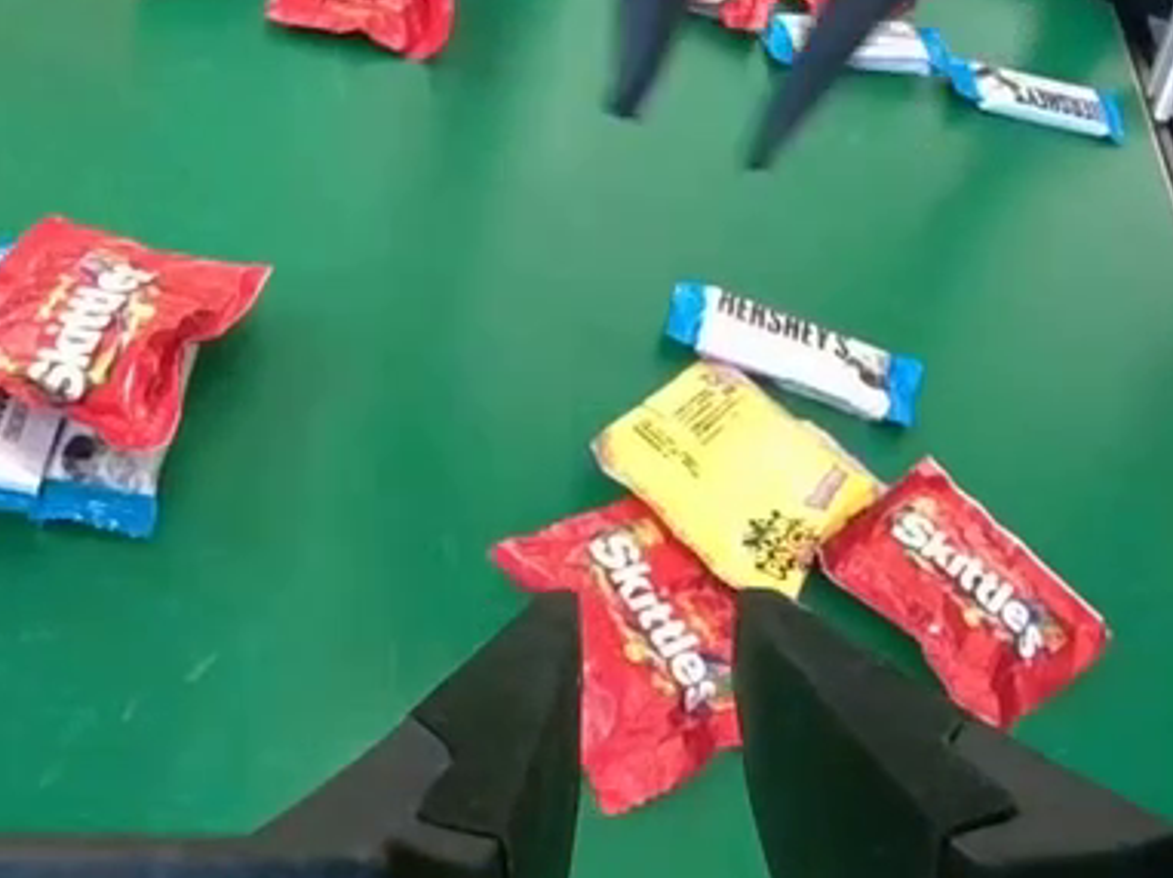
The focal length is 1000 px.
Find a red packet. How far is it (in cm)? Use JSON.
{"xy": [1011, 637], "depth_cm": 31.1}
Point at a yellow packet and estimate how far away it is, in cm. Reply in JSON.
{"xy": [750, 483], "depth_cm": 32.0}
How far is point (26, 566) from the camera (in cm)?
25.9
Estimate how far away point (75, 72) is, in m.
0.354
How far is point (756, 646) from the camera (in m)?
0.092
